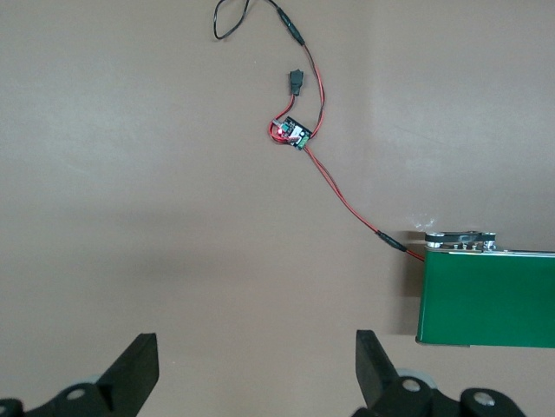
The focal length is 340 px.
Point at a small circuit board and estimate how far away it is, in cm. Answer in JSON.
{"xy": [293, 130], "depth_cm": 54.5}
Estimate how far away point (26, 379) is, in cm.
62.1
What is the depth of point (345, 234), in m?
0.579
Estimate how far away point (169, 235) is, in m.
0.583
